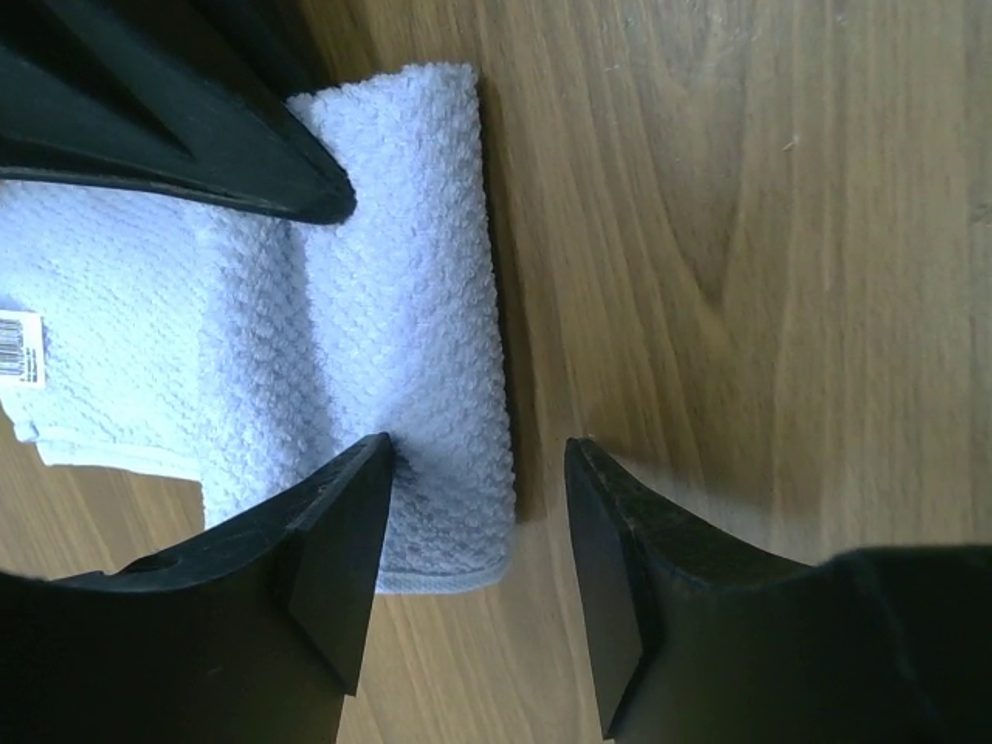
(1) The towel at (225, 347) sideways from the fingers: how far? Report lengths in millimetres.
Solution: 65 mm to the left.
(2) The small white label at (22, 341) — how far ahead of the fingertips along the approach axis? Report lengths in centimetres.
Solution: ~7.5 cm.
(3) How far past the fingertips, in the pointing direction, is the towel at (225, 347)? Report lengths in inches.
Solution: ~0.9 in.
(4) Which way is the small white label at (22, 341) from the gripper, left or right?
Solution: Left.
